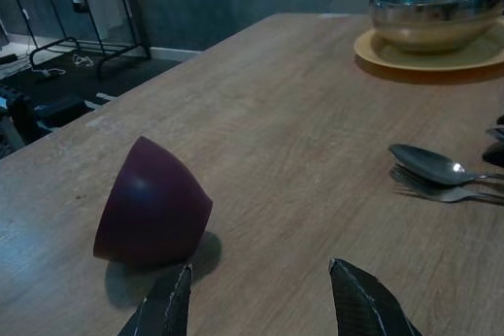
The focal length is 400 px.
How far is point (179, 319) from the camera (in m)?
0.087
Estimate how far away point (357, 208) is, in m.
0.276
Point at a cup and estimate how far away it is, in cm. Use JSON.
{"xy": [151, 206], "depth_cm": 22.8}
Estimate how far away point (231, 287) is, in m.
0.240
